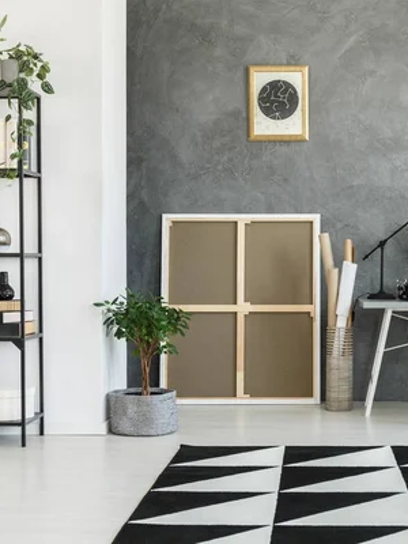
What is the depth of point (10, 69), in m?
4.809
